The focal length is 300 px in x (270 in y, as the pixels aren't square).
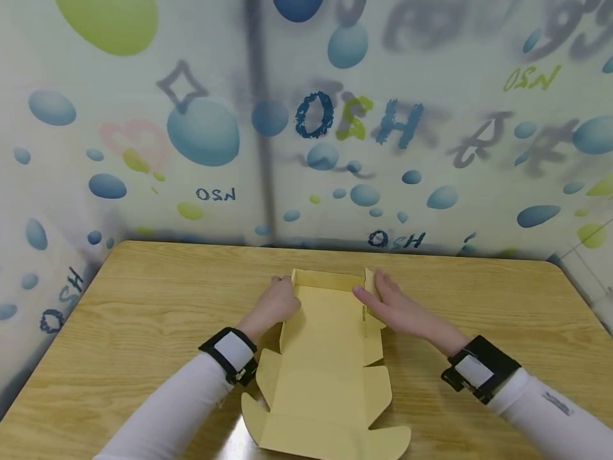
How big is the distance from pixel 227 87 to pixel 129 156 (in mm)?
247

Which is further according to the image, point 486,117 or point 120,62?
point 486,117

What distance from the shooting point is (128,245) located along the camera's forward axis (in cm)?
68.5

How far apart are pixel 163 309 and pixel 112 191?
287 mm

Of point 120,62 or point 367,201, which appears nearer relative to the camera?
point 120,62

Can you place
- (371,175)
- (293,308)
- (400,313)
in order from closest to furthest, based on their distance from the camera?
1. (400,313)
2. (293,308)
3. (371,175)

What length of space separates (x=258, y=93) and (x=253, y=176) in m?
0.166

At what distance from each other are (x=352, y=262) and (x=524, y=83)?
439 mm

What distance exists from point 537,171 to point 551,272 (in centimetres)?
28.3

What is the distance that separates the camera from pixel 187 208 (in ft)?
2.088

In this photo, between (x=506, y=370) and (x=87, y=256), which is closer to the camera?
(x=506, y=370)

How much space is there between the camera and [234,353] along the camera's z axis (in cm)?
39.4

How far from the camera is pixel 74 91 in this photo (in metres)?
0.440

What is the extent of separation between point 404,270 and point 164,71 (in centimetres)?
59.3

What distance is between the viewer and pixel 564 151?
524mm

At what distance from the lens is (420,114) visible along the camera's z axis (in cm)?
46.4

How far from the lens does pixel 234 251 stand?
680 mm

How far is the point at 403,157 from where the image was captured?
0.538m

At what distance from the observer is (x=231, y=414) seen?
443mm

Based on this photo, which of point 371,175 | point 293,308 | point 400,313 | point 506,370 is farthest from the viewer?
point 371,175

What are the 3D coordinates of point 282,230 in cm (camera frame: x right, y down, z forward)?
(-5.6, 0.1, 69.3)

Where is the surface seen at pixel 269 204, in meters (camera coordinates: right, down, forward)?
(-0.075, -0.057, 0.618)

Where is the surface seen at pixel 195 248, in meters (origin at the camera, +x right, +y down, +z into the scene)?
(-0.255, 0.047, 0.685)
